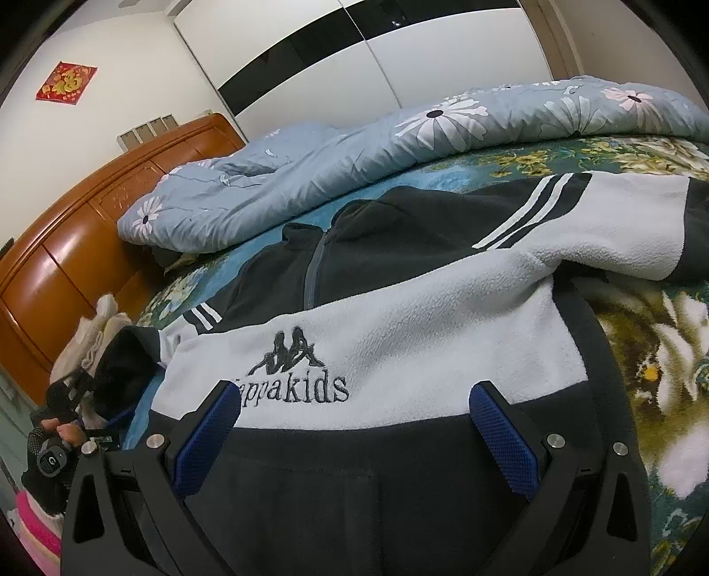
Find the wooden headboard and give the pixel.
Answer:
(67, 257)

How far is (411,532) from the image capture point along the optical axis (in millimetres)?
85

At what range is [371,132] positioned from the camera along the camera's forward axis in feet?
1.91

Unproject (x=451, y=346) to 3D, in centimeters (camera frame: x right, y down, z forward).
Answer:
(5.8, 2.4, 15.1)

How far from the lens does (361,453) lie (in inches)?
4.92

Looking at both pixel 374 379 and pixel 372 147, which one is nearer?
pixel 374 379

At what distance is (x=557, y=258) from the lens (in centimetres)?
12.3

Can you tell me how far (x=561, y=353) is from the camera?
0.352ft

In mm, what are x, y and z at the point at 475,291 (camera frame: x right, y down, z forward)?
(73, -8, 152)

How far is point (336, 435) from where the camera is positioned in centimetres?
14.1

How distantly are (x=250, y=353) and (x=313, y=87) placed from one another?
1.77 metres

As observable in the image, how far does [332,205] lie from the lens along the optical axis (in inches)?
19.78

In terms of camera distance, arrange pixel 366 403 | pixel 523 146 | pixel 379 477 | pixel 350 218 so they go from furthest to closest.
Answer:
pixel 523 146
pixel 350 218
pixel 366 403
pixel 379 477

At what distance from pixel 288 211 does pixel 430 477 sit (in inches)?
22.15

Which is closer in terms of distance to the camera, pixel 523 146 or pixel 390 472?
pixel 390 472

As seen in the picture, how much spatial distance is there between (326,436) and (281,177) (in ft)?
2.34

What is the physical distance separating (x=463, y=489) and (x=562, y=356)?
0.265ft

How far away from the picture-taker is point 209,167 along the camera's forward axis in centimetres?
81.7
